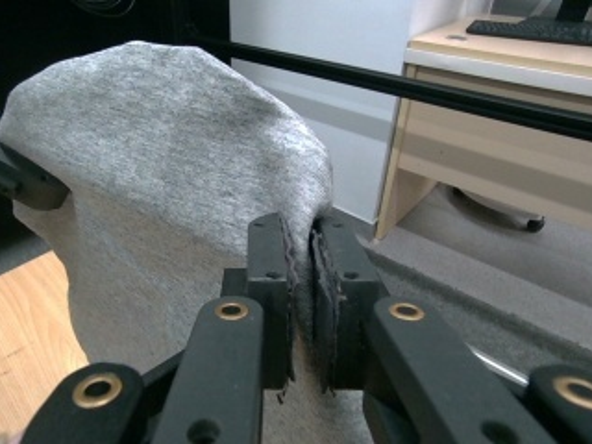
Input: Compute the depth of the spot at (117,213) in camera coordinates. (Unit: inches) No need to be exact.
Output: roughly 6 inches
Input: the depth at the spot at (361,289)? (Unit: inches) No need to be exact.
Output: roughly 3 inches
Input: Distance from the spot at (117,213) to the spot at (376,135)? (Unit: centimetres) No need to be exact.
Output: roughly 129 centimetres
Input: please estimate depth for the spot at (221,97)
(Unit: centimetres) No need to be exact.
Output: roughly 13 centimetres
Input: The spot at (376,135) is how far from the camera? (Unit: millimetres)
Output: roughly 1373 millimetres
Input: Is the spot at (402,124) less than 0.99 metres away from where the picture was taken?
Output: no
